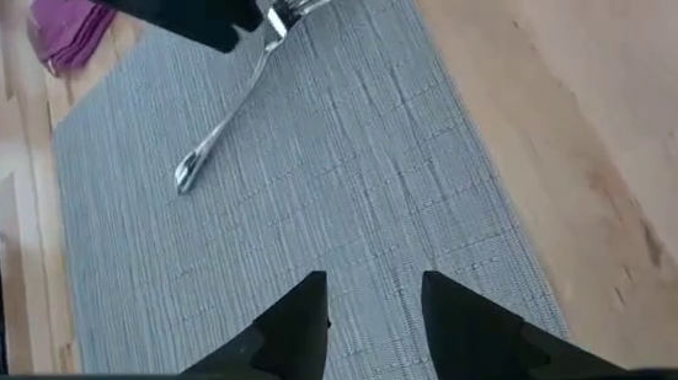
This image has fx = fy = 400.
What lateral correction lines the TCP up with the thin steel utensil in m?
Left: 0.050 m.

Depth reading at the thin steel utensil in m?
Approximately 0.250 m.

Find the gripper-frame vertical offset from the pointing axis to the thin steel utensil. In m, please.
Up: 0.081 m.

